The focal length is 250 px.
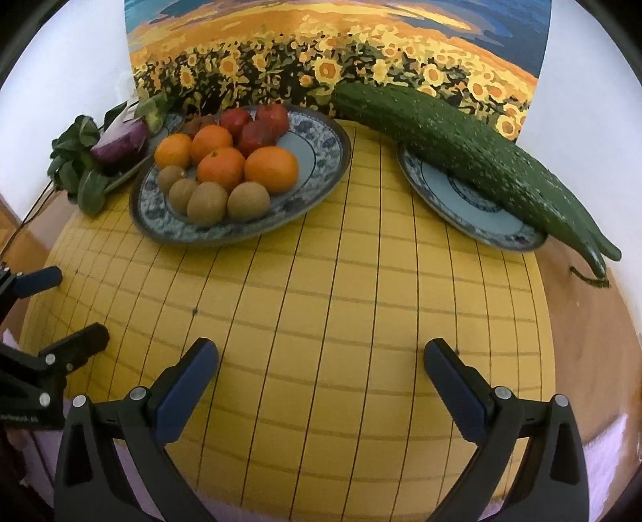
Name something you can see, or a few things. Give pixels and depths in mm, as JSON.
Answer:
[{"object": "oval plate", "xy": [321, 133], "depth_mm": 186}]

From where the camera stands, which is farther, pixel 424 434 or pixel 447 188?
pixel 447 188

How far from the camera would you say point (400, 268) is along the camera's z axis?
135mm

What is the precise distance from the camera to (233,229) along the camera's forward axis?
0.135 m

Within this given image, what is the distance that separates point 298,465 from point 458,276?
134 millimetres

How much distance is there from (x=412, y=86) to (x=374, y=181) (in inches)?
4.91

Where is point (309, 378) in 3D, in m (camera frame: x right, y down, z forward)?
(-0.006, 0.050, 0.106)

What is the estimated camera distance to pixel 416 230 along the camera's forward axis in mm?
149

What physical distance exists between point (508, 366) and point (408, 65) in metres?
0.258

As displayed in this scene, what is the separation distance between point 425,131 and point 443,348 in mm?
138

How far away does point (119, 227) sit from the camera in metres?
0.152

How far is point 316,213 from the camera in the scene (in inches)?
6.10

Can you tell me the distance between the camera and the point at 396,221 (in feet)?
0.500

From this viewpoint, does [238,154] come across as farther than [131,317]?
Yes

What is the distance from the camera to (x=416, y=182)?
0.509 feet

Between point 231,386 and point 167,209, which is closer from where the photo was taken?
point 231,386

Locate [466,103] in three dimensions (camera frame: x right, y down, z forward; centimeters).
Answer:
(14.7, -16.8, 17.5)

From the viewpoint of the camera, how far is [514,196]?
0.427 feet
